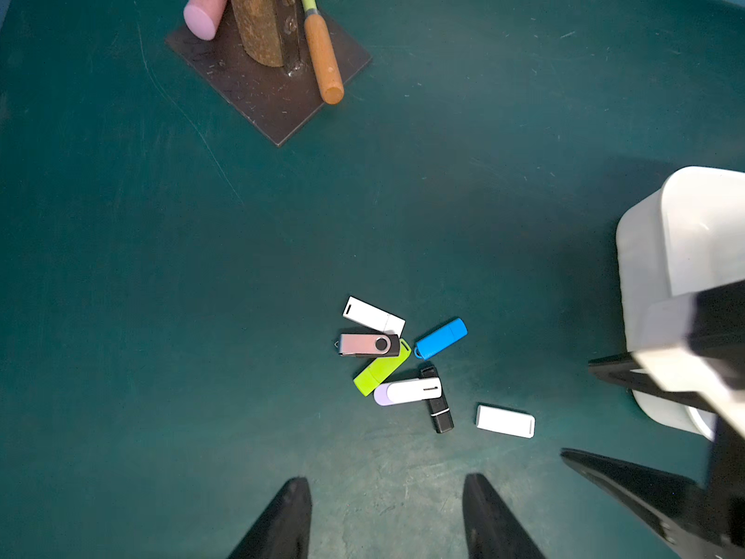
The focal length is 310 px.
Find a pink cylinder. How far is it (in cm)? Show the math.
Location: (204, 17)
Edge pixels: (185, 20), (220, 20)
Span in pixels = 220 - 185 = 35 px
Actual span ≈ 2.9 cm
Distance from the camera = focal length × actual span / span in pixels = 310 × 2.9 / 35 = 25.7 cm
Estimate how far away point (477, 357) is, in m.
0.302
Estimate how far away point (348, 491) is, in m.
0.266
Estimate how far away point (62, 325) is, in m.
0.251
